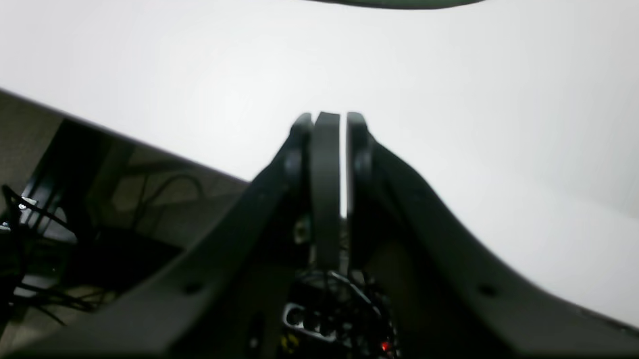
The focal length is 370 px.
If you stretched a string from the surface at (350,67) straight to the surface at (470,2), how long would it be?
About 0.111 meters

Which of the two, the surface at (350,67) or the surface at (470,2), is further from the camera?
The surface at (470,2)

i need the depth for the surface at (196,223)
About 0.852 meters

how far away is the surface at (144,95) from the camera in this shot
About 0.154 meters

